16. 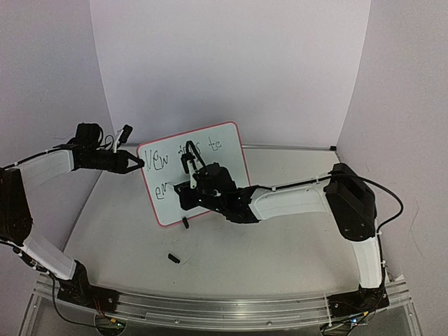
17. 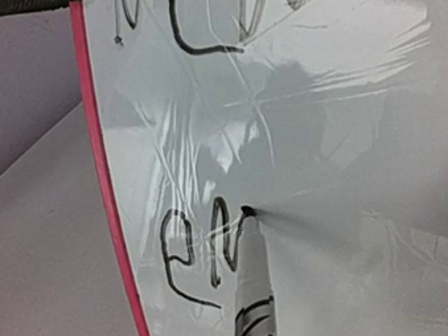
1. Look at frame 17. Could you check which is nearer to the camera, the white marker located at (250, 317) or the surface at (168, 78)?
The white marker located at (250, 317)
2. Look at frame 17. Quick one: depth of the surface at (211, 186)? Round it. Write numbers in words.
Six inches
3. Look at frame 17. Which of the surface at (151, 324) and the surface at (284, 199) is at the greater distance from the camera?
The surface at (151, 324)
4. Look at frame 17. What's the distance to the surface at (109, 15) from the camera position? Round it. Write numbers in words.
Six inches
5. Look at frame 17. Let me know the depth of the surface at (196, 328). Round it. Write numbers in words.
Seven inches
